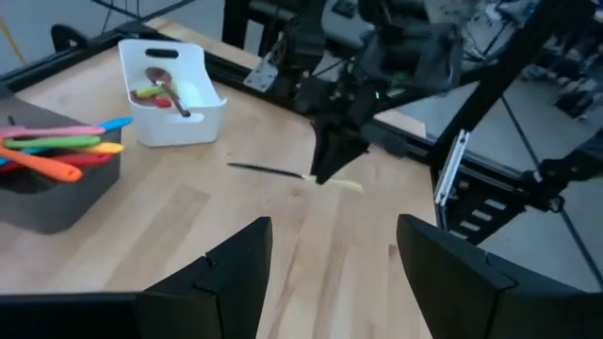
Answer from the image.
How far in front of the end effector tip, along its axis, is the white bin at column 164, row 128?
Estimated 13.9 inches.
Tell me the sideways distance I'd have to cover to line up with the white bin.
Roughly 8.7 inches left for the white bin.
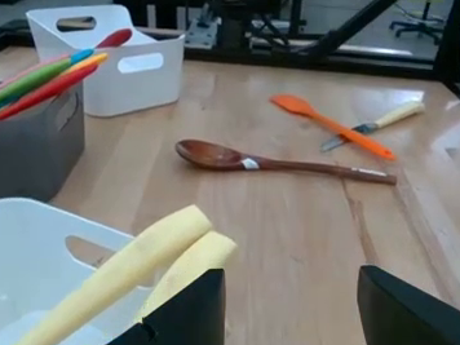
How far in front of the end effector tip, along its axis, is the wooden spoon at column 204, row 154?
Estimated 12.4 inches.
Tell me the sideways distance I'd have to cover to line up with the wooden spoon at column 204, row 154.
Roughly 2.2 inches left for the wooden spoon at column 204, row 154.
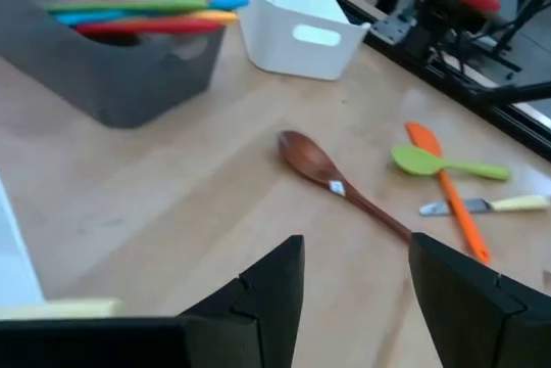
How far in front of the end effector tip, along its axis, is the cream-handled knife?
Estimated 11.1 inches.
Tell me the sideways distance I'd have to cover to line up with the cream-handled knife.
Roughly 9.6 inches right for the cream-handled knife.
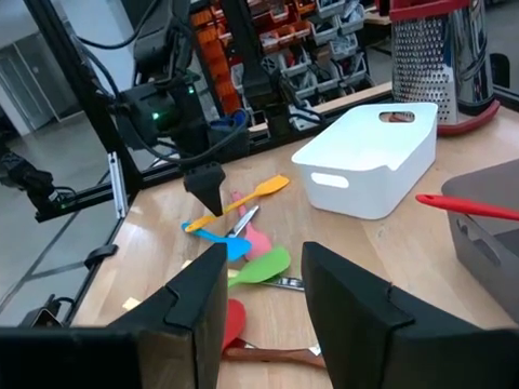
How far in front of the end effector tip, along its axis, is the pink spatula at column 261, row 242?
Estimated 13.5 inches.
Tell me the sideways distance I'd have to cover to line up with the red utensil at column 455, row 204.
Roughly 6.9 inches right for the red utensil at column 455, row 204.
